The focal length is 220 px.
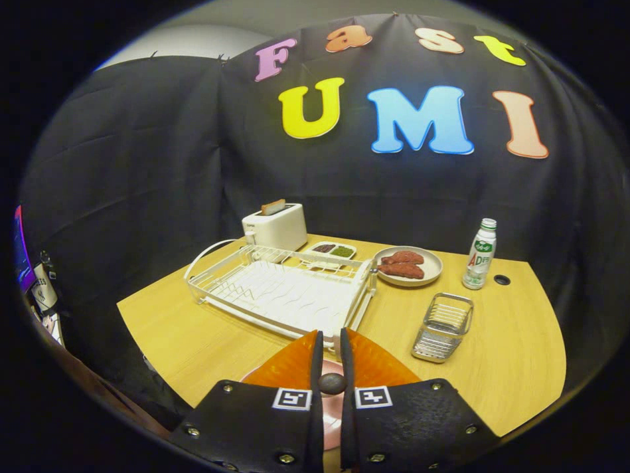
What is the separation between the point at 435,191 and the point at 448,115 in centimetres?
30.6

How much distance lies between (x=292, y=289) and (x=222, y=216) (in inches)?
28.51

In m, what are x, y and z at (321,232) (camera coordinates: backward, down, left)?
(-0.890, -0.020, -0.027)

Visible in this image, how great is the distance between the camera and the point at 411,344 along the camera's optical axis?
1.003 ft

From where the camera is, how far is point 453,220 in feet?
1.992

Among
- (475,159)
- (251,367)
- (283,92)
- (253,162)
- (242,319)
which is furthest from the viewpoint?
(253,162)

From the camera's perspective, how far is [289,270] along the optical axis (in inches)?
23.62

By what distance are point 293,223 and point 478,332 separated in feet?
2.075

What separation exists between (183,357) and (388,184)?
2.599ft

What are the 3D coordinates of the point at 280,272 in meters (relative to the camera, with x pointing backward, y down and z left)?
(-0.596, 0.115, 0.098)

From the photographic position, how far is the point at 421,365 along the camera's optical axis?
253 millimetres

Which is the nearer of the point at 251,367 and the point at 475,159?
the point at 251,367

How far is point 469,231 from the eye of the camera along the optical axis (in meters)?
0.586

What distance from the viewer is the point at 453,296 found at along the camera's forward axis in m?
0.295

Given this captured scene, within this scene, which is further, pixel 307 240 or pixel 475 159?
pixel 307 240

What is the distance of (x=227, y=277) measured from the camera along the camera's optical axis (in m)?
0.592

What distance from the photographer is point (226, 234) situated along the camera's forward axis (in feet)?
3.532

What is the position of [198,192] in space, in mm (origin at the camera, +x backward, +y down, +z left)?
(-908, -242, 556)

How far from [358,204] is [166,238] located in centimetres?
83.6

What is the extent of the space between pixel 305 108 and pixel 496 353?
3.402ft

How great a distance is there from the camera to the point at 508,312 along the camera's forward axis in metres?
0.304

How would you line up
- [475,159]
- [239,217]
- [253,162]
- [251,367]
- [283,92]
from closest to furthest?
[251,367], [475,159], [283,92], [253,162], [239,217]

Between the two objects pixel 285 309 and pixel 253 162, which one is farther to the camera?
pixel 253 162
